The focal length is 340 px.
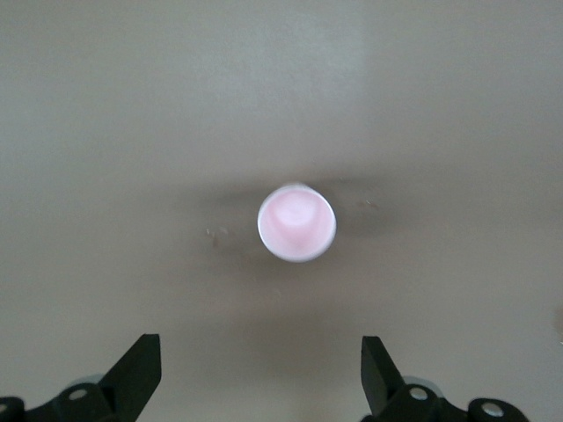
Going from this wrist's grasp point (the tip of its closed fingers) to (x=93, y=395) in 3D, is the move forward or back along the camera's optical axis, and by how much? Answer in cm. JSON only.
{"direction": "back", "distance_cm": 6.2}

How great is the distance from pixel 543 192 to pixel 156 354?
47.1 centimetres

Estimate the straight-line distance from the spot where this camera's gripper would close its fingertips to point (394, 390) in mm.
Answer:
70

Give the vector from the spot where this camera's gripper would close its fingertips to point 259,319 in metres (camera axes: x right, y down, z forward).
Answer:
(-0.024, 0.079, 0.296)

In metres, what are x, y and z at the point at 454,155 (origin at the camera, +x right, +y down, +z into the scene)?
(0.203, -0.071, 0.404)

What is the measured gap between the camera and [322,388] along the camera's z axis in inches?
19.36

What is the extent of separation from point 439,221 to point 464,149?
92 mm

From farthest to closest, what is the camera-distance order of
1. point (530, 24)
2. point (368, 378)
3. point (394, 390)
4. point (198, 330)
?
1. point (198, 330)
2. point (530, 24)
3. point (368, 378)
4. point (394, 390)

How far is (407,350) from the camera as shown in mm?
477

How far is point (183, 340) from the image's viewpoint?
1.534 feet

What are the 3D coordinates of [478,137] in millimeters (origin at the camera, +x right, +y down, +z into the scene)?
(229, -91, 398)

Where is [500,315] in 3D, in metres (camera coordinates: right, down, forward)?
(0.296, 0.138, 0.464)

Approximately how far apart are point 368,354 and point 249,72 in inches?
12.93

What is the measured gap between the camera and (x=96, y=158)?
0.40 meters

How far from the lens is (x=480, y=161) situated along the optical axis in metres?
0.41

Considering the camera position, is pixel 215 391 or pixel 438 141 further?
pixel 215 391

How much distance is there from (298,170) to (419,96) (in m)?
0.16

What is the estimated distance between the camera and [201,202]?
1.363 ft

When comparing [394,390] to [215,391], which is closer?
[394,390]

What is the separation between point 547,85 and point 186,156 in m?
0.42

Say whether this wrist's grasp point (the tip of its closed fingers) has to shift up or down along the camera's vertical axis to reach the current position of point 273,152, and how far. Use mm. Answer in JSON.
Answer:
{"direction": "up", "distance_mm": 135}

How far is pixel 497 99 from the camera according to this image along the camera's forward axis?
38.7 cm

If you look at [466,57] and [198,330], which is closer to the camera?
[466,57]

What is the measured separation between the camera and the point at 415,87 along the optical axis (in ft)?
1.25

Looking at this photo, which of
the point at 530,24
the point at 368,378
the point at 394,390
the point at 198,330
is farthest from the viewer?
the point at 198,330

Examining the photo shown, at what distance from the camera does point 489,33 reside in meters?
0.37

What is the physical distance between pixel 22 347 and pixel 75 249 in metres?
0.17
